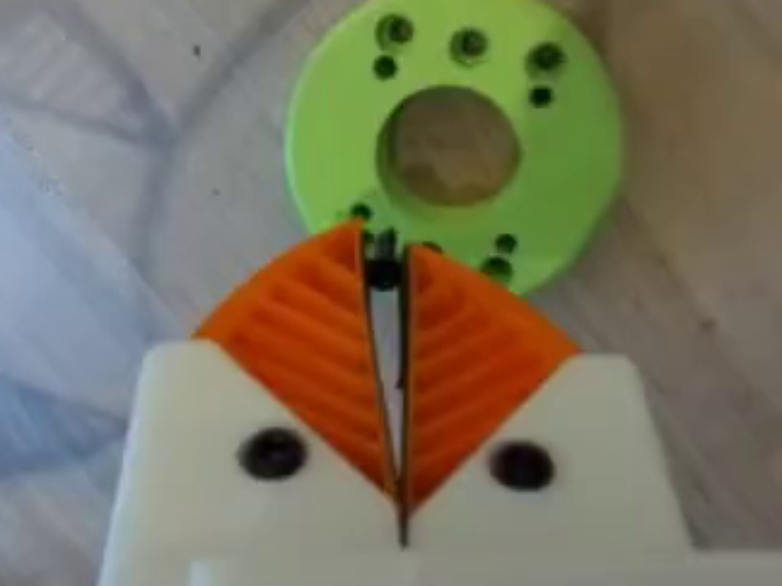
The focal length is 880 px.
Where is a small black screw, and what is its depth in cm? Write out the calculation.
Location: (273, 452)
Edges: (240, 453), (307, 453)
Span in the image = 307 - 240 = 67 px
True span: about 1.1 cm
Depth = focal length * true span / span in the image = 880 * 1.1 / 67 = 14.4 cm
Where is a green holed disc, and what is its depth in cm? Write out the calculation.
Location: (462, 34)
Edges: (301, 76), (618, 171)
Span in the image = sqrt((618 - 301)^2 + (171 - 76)^2) = 331 px
True span: about 8.5 cm
Depth = focal length * true span / span in the image = 880 * 8.5 / 331 = 22.6 cm
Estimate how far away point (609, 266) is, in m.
0.25
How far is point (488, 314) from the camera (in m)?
0.17
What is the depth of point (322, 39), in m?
0.24
